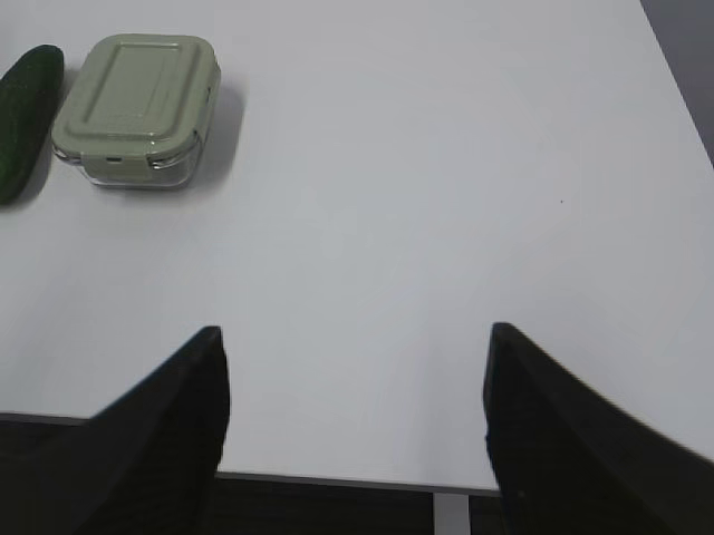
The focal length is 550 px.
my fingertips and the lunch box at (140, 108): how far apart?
0.359 meters

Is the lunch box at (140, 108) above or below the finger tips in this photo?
above

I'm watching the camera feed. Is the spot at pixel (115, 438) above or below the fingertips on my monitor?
below

